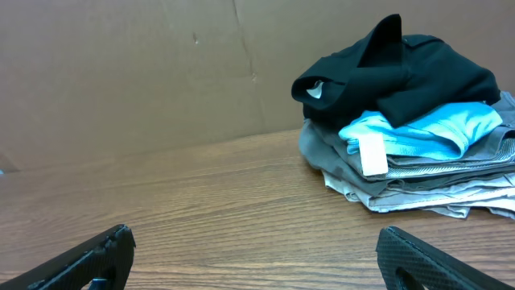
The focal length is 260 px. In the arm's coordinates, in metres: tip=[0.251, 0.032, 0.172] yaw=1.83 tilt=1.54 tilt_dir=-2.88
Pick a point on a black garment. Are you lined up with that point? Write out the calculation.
Black garment: pixel (396, 76)
Spot straight below the gripper: below the image
Offset right in the image ≈ 0.167 m
Offset up in the image ≈ 0.250 m
Image right, in the arm's axes = (cos(yaw), sin(yaw)) = (cos(1.83), sin(1.83)) = (-0.256, 0.967)
Image up, in the arm's axes = (-sin(yaw), cos(yaw)) = (-0.967, -0.256)
Move = offset right · image right + offset up · image up = 0.167 · (-0.256, 0.967) + 0.250 · (-0.967, -0.256) = (-0.285, 0.097) m
Goal = tip + move = (0.251, 0.032) + (-0.285, 0.097) = (-0.034, 0.129) m
Distance to move = √((-0.285)² + 0.097²) = 0.301 m
Lined up (within 0.02 m)? 0.301 ≥ 0.02, so no
